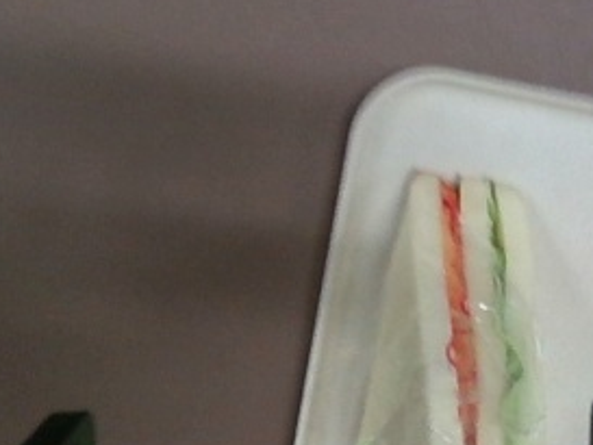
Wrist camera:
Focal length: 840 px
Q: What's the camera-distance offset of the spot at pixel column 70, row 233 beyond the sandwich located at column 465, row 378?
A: Approx. 6.9 cm
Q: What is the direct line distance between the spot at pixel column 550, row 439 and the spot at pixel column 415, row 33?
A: Approx. 19.2 cm
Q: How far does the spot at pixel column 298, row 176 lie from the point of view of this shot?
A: Approx. 36.8 cm
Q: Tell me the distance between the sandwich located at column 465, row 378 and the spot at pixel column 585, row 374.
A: Approx. 8.4 cm
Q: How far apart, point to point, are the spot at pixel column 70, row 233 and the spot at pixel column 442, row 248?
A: Approx. 15.9 cm
